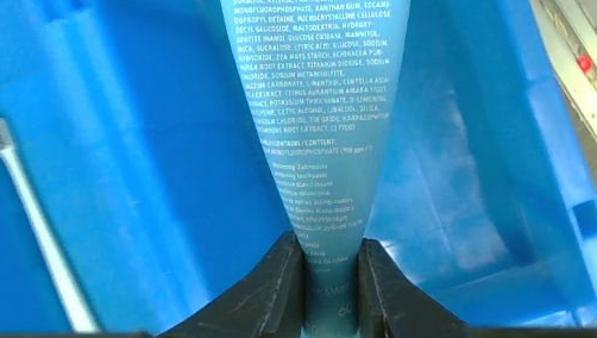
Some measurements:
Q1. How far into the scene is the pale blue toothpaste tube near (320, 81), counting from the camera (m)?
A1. 0.110 metres

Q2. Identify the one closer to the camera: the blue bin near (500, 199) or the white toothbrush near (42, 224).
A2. The blue bin

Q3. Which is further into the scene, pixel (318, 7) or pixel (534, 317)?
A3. Pixel (534, 317)

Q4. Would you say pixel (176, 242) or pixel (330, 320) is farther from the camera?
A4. Pixel (176, 242)

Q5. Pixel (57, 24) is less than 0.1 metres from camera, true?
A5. Nope

